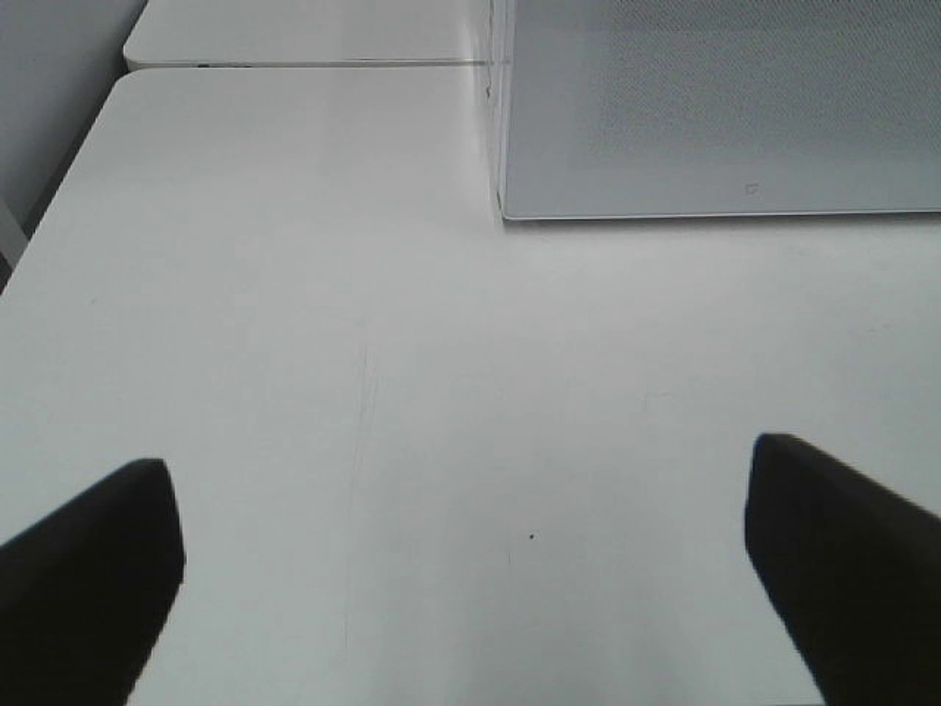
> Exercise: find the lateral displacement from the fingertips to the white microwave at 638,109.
11.4 cm right
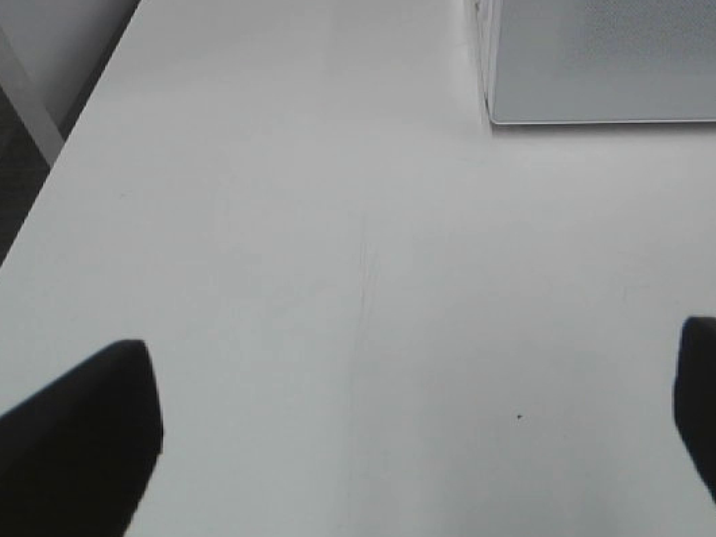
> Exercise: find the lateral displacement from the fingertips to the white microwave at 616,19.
14.2 cm right
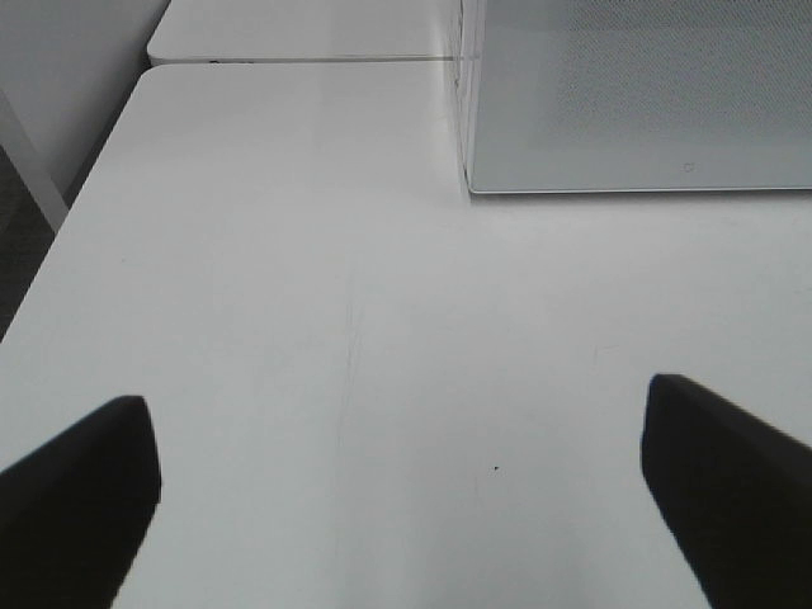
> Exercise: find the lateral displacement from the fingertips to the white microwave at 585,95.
13.8 cm right
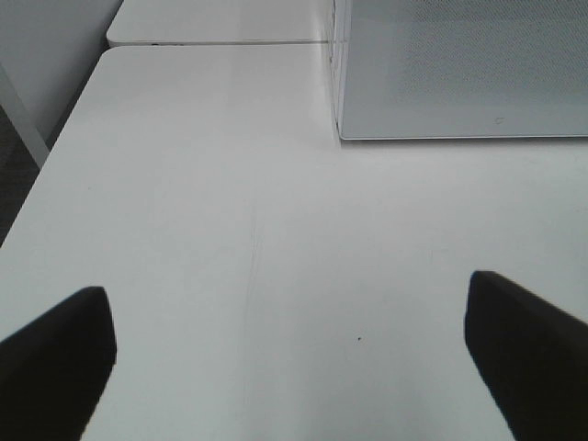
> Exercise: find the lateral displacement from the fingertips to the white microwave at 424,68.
14.0 cm right
